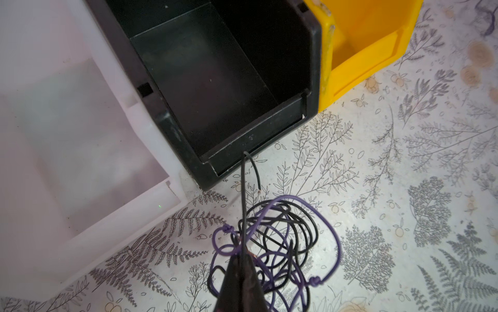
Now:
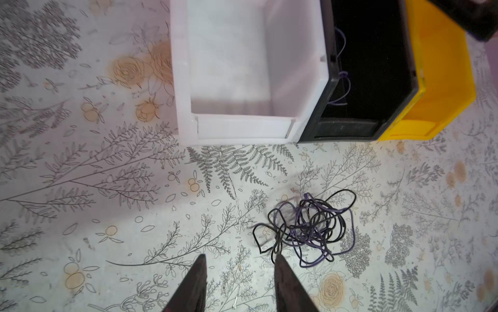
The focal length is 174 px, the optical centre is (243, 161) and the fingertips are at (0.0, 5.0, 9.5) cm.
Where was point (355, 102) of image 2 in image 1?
[268, 76]
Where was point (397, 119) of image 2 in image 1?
[323, 76]
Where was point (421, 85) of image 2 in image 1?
[323, 17]
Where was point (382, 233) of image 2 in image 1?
[395, 210]
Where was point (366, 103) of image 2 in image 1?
[279, 70]
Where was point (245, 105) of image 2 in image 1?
[135, 176]
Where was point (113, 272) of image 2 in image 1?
out of view
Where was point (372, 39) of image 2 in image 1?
out of view
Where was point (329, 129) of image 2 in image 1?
[233, 152]
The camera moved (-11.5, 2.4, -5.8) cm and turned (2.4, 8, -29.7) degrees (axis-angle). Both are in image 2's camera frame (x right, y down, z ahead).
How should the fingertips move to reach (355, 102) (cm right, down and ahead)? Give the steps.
Same point in image 1: (268, 76)
Lens distortion: small
Corrected for the turn = (268, 76) rotated by (-2.4, -8, 29.7) degrees = (280, 103)
Disparity in x = 280 - 355 = -75 px
Pixels from centre = 280 - 243 = 37 px
Depth = (focal length * move right - pixels from centre * move ahead) / disparity = (174 * (-11.5) - 37 * (-5.8)) / (-75) = (-2001 - (-214.6)) / (-75) = -1786.4 / (-75) = 23.8 cm
Right of the camera ~ 15.4 cm
Down from the camera ~ -7.5 cm
From the fingertips = (right, down, depth) - fingertips = (15.4, -7.5, 23.8) - (0.0, 5.0, 9.5) = (15.4, -12.5, 14.3) cm
Would closing now pinch that exact spot? no
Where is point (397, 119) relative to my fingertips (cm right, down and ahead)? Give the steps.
Same point in image 1: (323, 76)
Lens distortion: small
Corrected for the turn = (323, 76) rotated by (-2.4, -8, 29.7) degrees = (322, 130)
Disparity in x = 322 - 397 = -75 px
Pixels from centre = 322 - 243 = 79 px
Depth = (focal length * move right - pixels from centre * move ahead) / disparity = (174 * (-11.5) - 79 * (-5.8)) / (-75) = (-2001 - (-458.2)) / (-75) = -1542.8 / (-75) = 20.6 cm
Right of the camera ~ 18.3 cm
Down from the camera ~ -4.7 cm
From the fingertips = (right, down, depth) - fingertips = (18.3, -4.7, 20.6) - (0.0, 5.0, 9.5) = (18.3, -9.7, 11.1) cm
Would closing now pinch that exact spot? no
